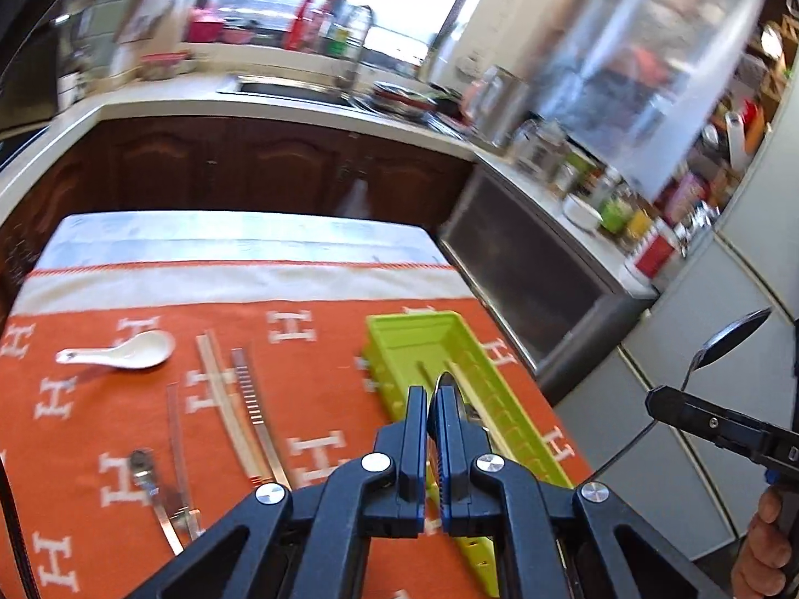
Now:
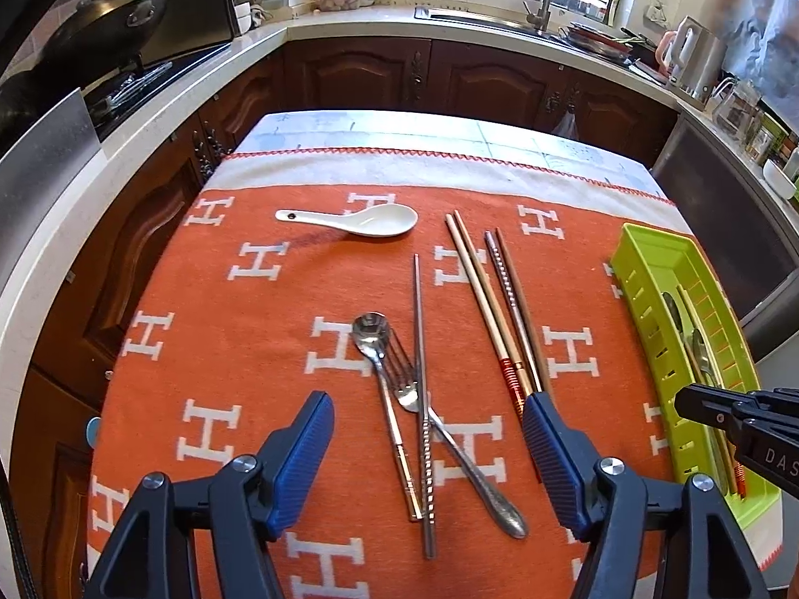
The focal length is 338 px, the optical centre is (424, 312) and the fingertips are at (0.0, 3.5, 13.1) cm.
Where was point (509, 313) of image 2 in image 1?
[253, 432]
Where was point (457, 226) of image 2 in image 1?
[209, 346]
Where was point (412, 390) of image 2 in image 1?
[182, 514]
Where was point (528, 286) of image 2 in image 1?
[274, 399]
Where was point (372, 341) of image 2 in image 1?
[144, 474]
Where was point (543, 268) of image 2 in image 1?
[291, 376]
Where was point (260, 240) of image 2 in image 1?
[55, 375]
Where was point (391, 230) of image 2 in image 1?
[149, 361]
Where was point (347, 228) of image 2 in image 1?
[114, 362]
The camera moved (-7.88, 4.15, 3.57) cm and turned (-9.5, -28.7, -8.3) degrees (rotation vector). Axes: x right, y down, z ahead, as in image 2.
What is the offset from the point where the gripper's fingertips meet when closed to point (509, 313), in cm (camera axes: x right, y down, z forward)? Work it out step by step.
Same point in image 1: (253, 432)
Lens distortion: too large to triangulate
Estimated depth ≈ 26.2 cm
Right of the camera = (x - centre x) · depth / focal length = (509 - 424) · 26.2 / 338 = 6.6 cm
Down from the camera = (y - centre y) · depth / focal length = (313 - 312) · 26.2 / 338 = 0.1 cm
Offset = (right, down, depth) - fingertips = (6.6, 0.1, 26.2) - (0.0, 3.5, 13.1) = (6.6, -3.4, 13.1) cm
Is that point where the fingertips would close? no
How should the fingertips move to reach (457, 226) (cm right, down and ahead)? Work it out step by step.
Same point in image 1: (209, 346)
Lens distortion: too large to triangulate
Estimated depth ≈ 30.7 cm
Right of the camera ≈ 3.1 cm
Down from the camera ≈ -8.1 cm
Offset = (right, down, depth) - fingertips = (3.1, -8.1, 30.7) - (0.0, 3.5, 13.1) = (3.1, -11.6, 17.6) cm
Is that point where the fingertips would close? no
